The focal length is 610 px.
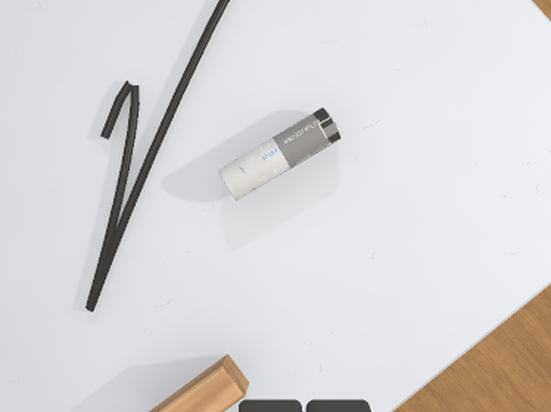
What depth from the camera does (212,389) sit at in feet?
1.10

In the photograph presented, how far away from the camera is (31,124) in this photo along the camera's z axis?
14.70 inches

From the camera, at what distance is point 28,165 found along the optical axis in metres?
0.37

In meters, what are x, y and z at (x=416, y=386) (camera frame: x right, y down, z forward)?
(0.083, 0.107, 0.362)

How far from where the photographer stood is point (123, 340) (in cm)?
36.9

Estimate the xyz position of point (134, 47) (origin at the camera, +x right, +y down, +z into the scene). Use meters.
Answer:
(-0.085, -0.096, 0.372)

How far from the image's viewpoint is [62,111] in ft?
1.22

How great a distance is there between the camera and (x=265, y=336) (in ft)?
1.20

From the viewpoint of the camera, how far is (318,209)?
0.37 meters

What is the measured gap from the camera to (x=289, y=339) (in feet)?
1.20
